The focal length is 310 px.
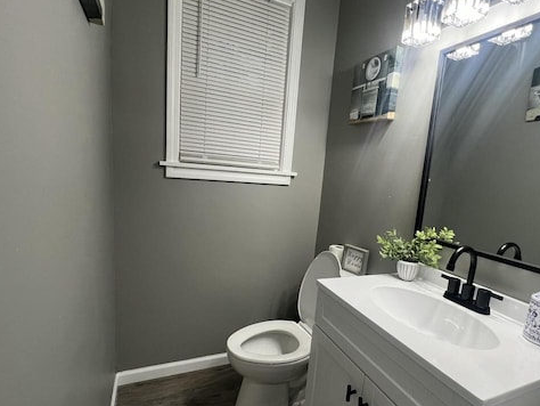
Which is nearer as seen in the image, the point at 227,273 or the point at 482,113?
the point at 482,113

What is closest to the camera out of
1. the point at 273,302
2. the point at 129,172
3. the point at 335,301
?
the point at 335,301

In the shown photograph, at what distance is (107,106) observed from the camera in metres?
1.51

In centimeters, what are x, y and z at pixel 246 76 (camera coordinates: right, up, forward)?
(-13, 72, 188)

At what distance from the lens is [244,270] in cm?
202

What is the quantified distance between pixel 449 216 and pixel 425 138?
38 cm

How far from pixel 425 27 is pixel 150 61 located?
131 centimetres

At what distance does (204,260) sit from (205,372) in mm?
742

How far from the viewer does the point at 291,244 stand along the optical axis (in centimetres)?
211

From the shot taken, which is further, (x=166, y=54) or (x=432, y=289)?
(x=166, y=54)

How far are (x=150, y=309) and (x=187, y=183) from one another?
2.54ft

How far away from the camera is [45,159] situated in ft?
2.04

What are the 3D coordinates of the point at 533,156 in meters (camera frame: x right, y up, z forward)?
(0.87, 0.15, 0.99)

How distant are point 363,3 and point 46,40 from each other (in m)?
1.69

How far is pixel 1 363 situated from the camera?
0.42 m

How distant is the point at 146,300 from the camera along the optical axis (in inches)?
71.7

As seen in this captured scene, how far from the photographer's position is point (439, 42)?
4.48 feet

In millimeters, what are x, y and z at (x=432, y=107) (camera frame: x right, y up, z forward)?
(726, 418, 1381)

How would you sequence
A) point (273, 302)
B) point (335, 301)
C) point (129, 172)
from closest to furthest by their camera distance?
point (335, 301)
point (129, 172)
point (273, 302)

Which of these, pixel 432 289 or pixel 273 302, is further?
pixel 273 302

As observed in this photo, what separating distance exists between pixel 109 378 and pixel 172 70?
1612 mm

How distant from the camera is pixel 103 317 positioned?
4.46 feet

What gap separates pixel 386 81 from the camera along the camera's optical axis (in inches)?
59.9
